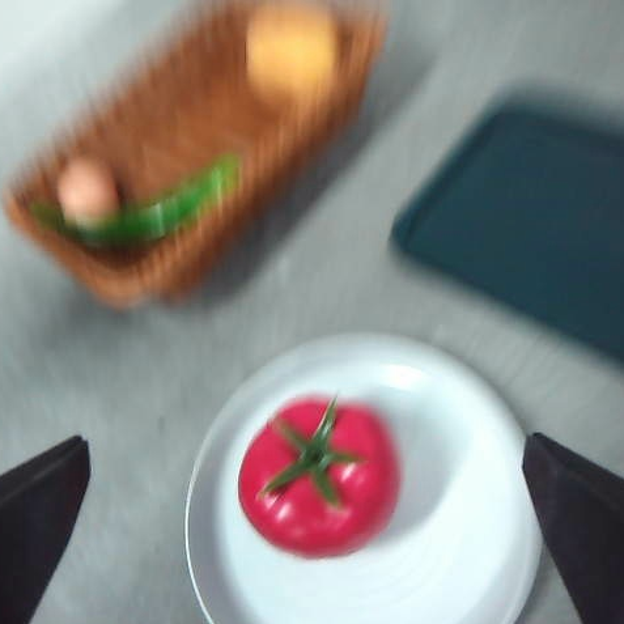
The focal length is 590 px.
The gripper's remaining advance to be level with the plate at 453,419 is 0.174 metres.
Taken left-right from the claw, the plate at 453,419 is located 0.079 metres right.
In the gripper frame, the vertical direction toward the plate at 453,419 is down.
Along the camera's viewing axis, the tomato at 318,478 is 0.268 metres out.
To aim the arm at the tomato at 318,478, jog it 0.005 metres right and 0.095 metres down.
